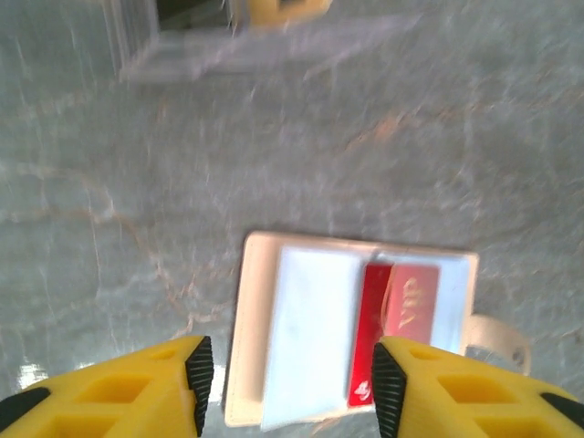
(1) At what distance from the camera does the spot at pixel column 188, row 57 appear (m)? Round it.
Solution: 0.16 metres
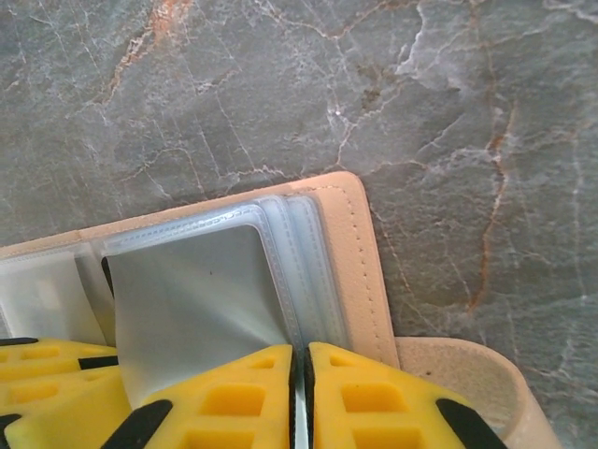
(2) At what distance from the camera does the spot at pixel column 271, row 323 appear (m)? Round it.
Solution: 0.09 metres
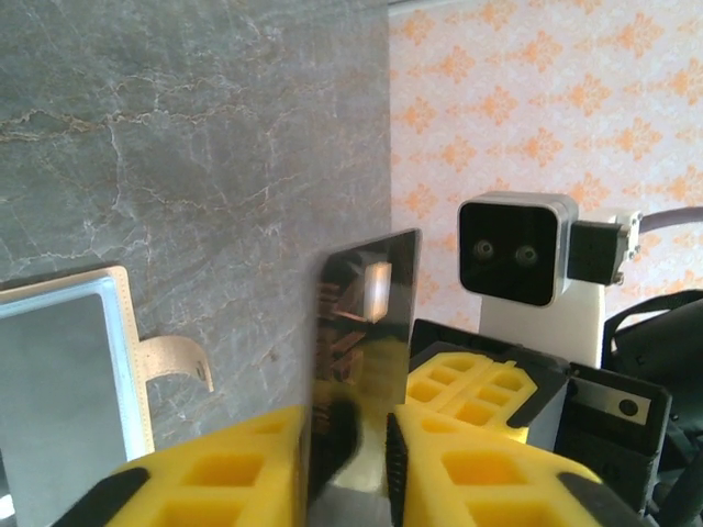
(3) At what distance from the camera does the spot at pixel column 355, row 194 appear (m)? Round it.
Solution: 0.52 metres
